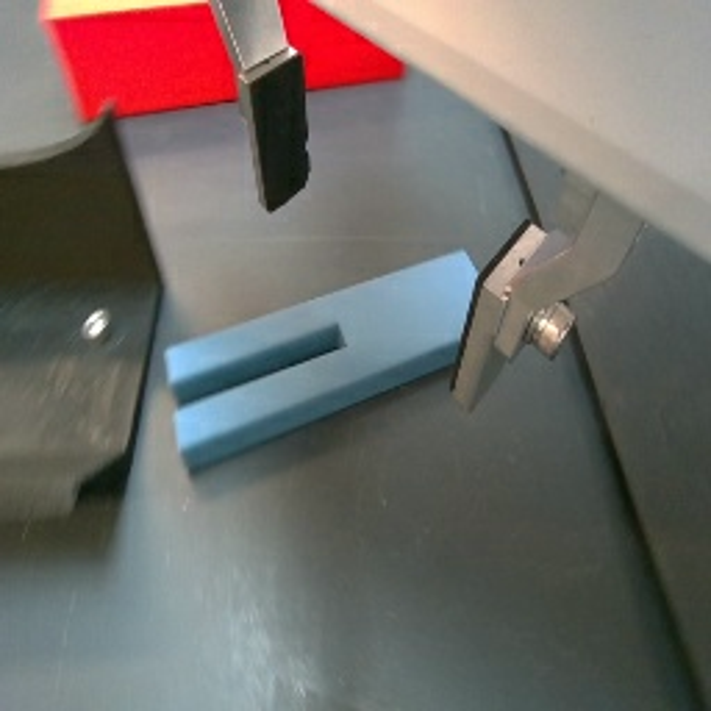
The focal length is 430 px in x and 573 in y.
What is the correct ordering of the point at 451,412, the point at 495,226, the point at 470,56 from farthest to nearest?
1. the point at 495,226
2. the point at 451,412
3. the point at 470,56

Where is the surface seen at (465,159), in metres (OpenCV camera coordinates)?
(0.078, -0.097, 0.285)

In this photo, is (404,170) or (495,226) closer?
(495,226)

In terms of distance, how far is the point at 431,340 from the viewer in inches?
7.71

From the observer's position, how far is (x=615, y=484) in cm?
18.5

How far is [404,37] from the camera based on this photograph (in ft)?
0.254

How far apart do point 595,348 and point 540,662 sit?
11.0cm

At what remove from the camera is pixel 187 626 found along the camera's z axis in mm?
152

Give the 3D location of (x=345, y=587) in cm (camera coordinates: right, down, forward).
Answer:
(-0.1, 6.5, 16.1)

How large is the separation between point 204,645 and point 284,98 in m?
0.147

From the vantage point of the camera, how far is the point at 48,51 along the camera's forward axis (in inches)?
12.67

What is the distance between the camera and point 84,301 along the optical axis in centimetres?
20.6

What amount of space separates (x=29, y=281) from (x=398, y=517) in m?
0.192

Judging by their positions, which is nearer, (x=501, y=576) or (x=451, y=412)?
(x=501, y=576)

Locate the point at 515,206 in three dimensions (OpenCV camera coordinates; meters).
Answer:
(0.103, -0.069, 0.265)

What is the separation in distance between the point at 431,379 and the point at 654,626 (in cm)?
11.0

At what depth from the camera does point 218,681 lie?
145 mm

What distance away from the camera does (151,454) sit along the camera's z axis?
18.0 cm

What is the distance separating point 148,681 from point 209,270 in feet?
0.472

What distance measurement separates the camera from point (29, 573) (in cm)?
15.7

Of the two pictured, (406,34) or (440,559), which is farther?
(440,559)

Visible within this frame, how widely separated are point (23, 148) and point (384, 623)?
297 mm

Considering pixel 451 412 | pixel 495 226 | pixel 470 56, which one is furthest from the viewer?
pixel 495 226
